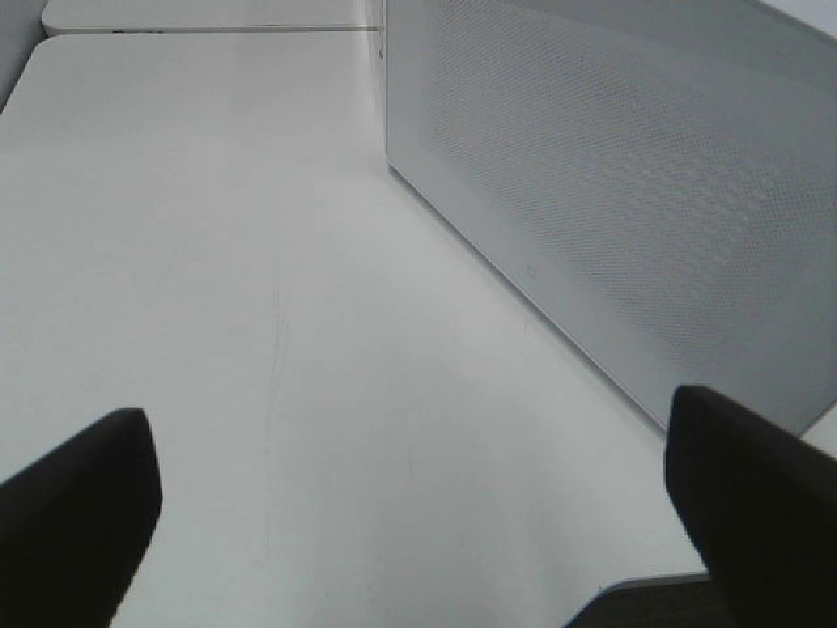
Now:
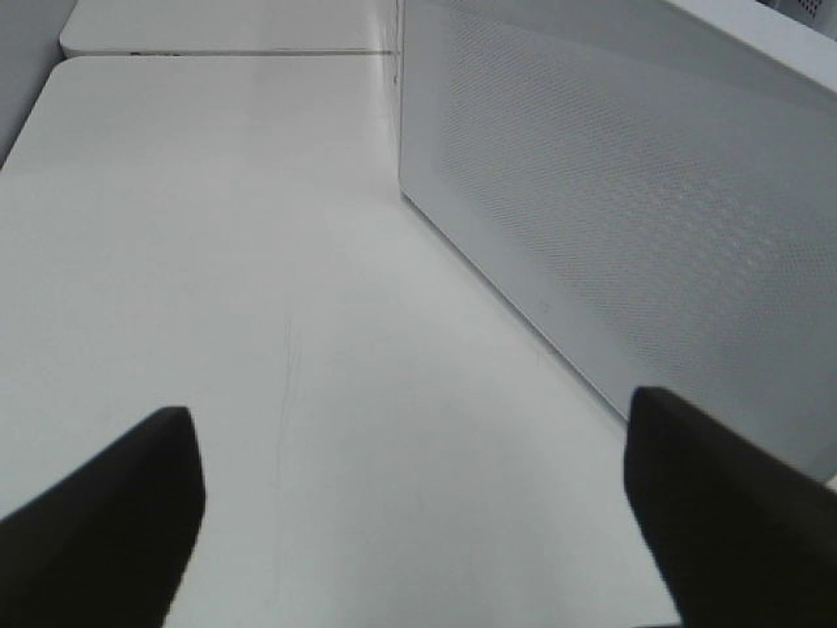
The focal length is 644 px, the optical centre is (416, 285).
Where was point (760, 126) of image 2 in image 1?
[752, 76]
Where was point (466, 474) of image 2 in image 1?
[459, 444]
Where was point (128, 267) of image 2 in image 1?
[114, 245]
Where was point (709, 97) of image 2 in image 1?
[700, 49]
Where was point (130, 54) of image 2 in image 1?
[112, 32]
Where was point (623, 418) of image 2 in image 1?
[615, 387]
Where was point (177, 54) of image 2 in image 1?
[160, 32]
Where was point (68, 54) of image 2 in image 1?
[50, 33]
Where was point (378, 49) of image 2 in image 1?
[364, 25]
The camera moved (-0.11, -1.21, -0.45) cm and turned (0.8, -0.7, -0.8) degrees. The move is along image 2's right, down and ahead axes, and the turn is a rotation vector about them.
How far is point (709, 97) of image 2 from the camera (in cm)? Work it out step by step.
Match in image 1: (700, 49)
Lens distortion: small
Without the rotation = (700, 49) rotated by (-0.8, 0.7, 0.8) degrees = (711, 62)
Parallax in y = 62 − 97 = -35 px
Pixels from centre = 62 − 285 = -223 px
Depth = (focal length × move down − pixels from centre × move ahead) / parallax = (644 × (-1.21) − (-223) × (-0.45)) / (-35) = (-779.24 − 100.35) / (-35) = -879.59 / (-35) = 25.1 cm
